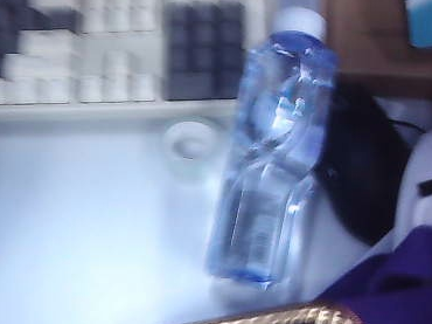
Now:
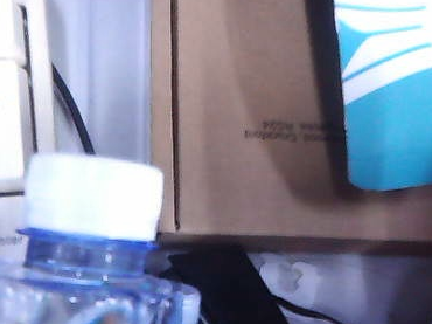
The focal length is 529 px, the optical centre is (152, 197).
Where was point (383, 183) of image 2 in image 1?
[427, 42]
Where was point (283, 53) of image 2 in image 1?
[382, 0]
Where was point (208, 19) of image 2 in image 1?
out of view
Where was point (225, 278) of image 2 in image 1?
[350, 89]
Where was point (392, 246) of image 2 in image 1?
out of view
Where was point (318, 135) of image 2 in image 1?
[399, 33]
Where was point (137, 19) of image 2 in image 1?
out of view
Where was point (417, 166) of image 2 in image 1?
out of view
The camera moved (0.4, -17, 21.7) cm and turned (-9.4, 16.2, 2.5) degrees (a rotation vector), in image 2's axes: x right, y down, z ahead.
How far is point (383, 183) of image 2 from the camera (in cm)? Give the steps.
Same point in image 1: (427, 42)
Lens distortion: small
With the camera's turn undone = (427, 42) rotated by (9.4, -16.2, -2.5) degrees = (260, -46)
Shift in y = -46 − 183 = -229 px
Pixels from centre = -46 − 197 = -243 px
Depth = (focal length × move down − pixels from centre × move ahead) ÷ shift = (529 × (-17) − (-243) × 21.7) ÷ (-229) = (-8993 − (-5273.1)) ÷ (-229) = -3719.9 ÷ (-229) = 16.2 cm
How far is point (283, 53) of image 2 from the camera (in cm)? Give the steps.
Same point in image 1: (382, 0)
Lens distortion: small
With the camera's turn undone = (382, 0) rotated by (9.4, -16.2, -2.5) degrees = (220, -93)
Shift in y = -93 − 53 = -146 px
Pixels from centre = -93 − 197 = -290 px
Depth = (focal length × move down − pixels from centre × move ahead) ÷ shift = (529 × (-17) − (-290) × 21.7) ÷ (-146) = (-8993 − (-6293)) ÷ (-146) = -2700 ÷ (-146) = 18.5 cm
